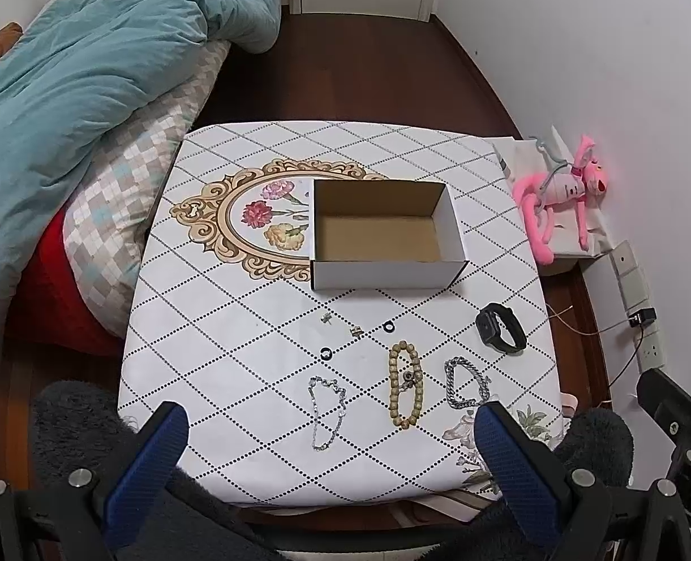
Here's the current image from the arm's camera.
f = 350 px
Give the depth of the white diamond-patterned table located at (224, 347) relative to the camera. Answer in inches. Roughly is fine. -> 15 in.
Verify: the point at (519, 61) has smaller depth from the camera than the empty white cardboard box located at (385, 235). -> No.
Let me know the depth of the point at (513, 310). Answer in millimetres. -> 428 mm.
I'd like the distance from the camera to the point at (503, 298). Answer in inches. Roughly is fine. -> 17 in.
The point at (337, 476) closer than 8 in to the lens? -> No.
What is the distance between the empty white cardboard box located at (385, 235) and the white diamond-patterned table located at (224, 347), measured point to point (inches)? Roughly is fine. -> 10 in.
